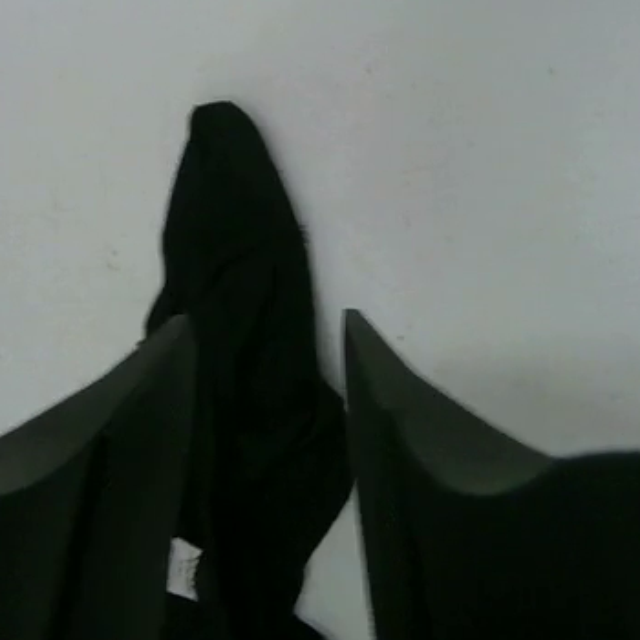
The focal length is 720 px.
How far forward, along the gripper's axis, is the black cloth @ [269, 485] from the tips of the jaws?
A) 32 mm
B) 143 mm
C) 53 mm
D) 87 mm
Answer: A
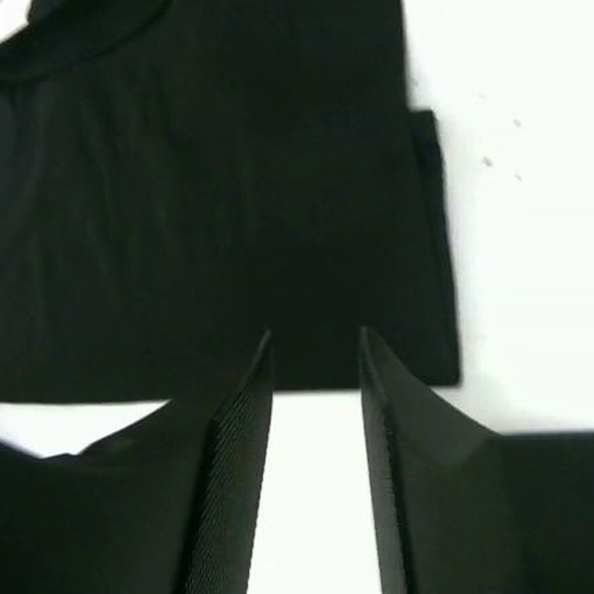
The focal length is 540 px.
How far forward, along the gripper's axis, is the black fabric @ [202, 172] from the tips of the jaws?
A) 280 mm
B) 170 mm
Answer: B
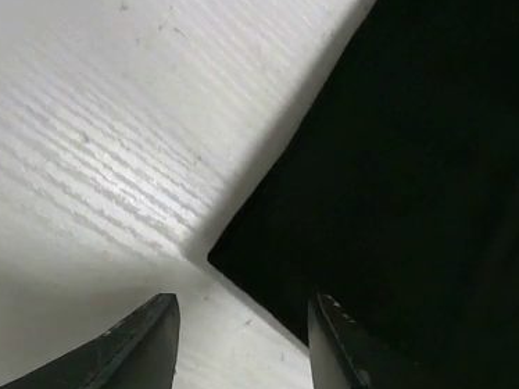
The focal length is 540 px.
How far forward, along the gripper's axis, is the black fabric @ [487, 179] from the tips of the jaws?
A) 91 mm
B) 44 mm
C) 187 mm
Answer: A
